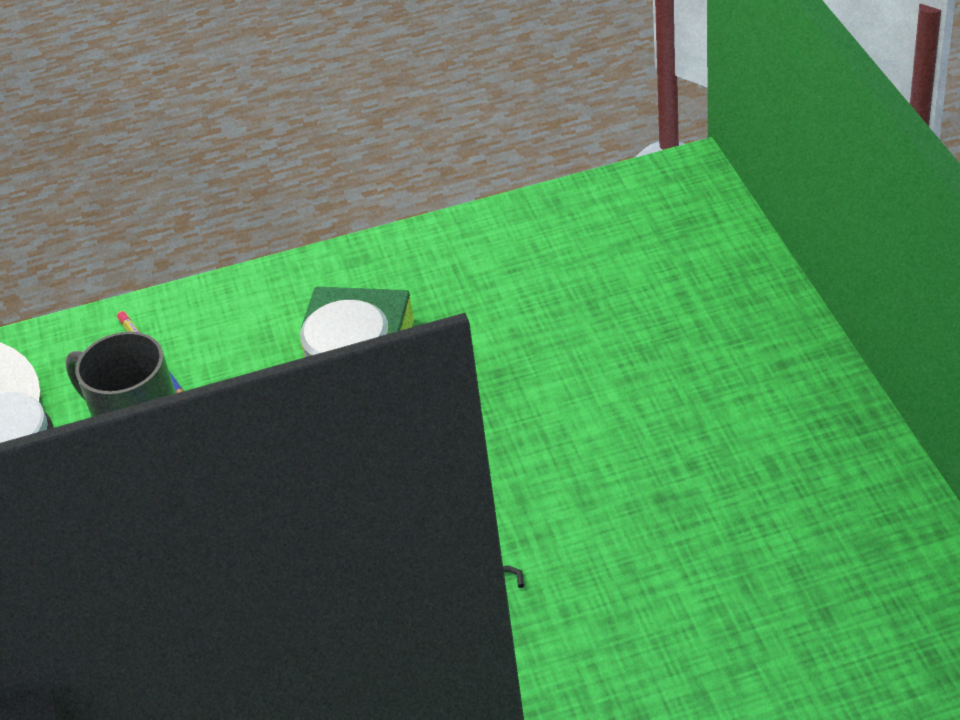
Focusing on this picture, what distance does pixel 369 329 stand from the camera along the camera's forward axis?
143.6 cm

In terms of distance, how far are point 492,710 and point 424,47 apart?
8.348 feet

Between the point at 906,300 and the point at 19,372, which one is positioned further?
the point at 19,372

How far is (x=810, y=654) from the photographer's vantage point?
1298 millimetres

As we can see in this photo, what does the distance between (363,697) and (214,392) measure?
0.29m

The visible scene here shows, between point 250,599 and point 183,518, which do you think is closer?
point 183,518

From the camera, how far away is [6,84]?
3.58 meters

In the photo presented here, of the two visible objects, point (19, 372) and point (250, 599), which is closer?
point (250, 599)

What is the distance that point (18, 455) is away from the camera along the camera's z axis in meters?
0.87

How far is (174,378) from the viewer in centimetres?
156.7

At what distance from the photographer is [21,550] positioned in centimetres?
91.9

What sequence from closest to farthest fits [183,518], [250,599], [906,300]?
1. [183,518]
2. [250,599]
3. [906,300]

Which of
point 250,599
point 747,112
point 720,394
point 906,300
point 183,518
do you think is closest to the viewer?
point 183,518

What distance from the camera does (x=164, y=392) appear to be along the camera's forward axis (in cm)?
146.1

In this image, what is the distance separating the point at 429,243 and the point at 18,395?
43.7 centimetres

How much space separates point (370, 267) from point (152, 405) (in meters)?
0.79

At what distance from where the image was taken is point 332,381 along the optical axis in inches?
35.61

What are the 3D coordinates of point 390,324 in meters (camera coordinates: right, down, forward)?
(-0.080, -0.032, 1.545)

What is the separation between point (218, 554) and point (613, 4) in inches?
109.33

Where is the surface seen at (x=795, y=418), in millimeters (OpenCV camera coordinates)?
(267, 50, 1468)

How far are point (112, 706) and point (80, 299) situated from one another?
2.13 meters

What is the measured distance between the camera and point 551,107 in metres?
3.35

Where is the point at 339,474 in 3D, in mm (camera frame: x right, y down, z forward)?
(-77, 63, 952)
